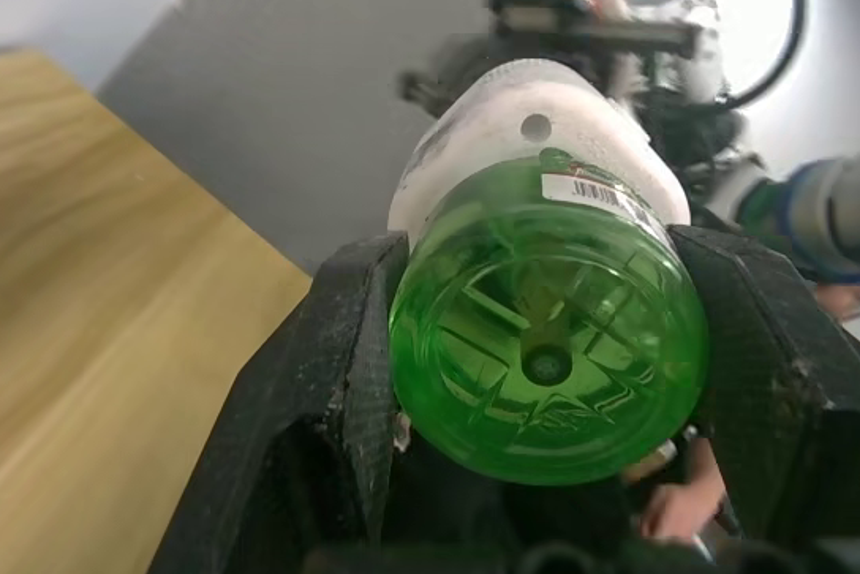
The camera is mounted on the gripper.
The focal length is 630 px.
Question: Is the breadth of the green bottle smaller than 3 inches? Return JSON.
Answer: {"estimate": true}

Question: If I'm looking through this camera, how far away is the green bottle (inches)? A rough figure will do. Return JSON.
Answer: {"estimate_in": 3}

